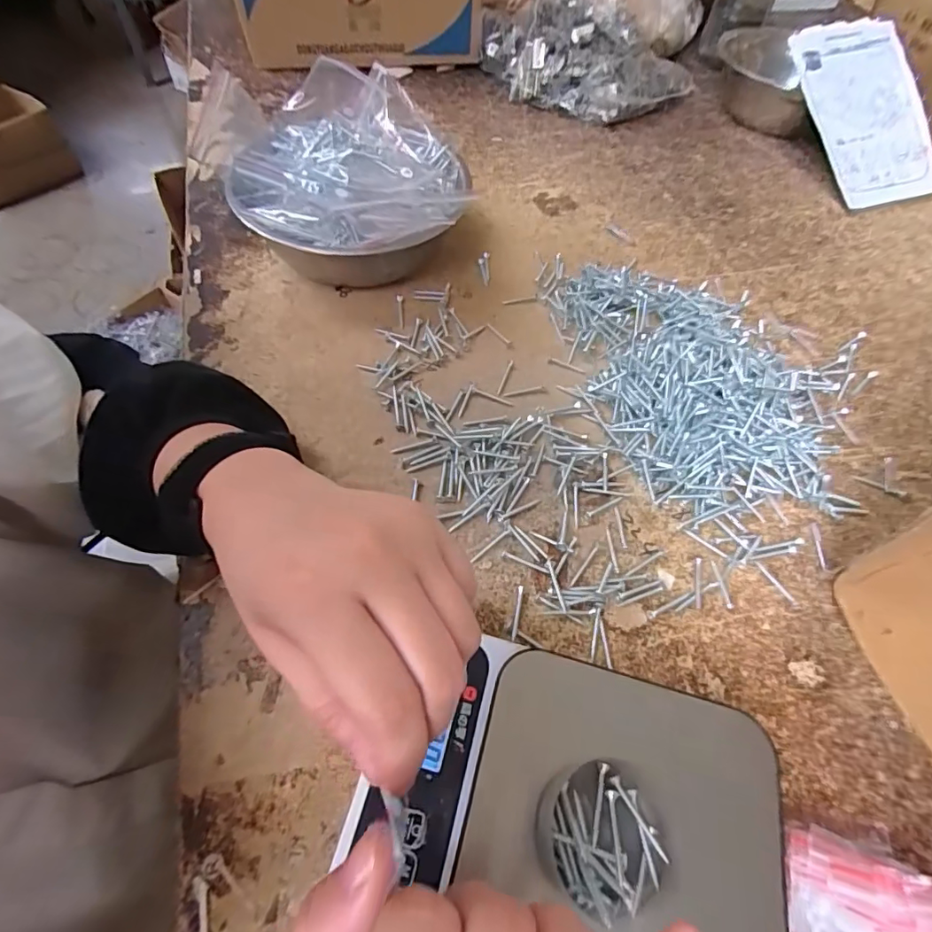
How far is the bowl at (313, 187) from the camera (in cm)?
44.2
